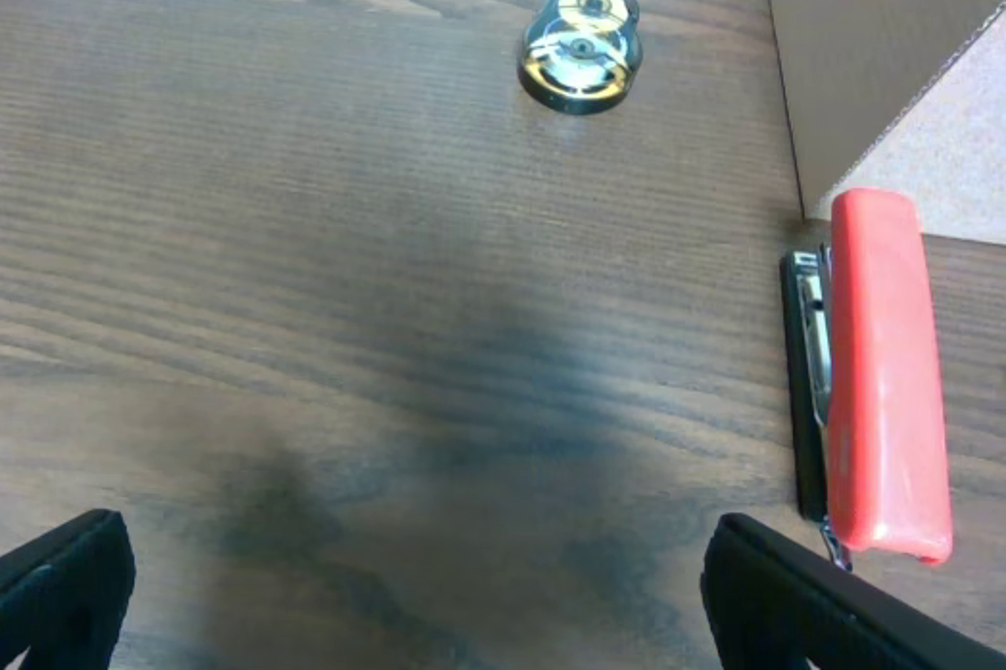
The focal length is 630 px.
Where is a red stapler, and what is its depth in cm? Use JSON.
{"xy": [859, 304], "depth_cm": 16.5}
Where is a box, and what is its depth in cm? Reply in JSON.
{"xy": [901, 47], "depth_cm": 18.2}
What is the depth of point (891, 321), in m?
0.161
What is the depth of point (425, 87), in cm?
24.9
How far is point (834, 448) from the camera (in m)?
0.163
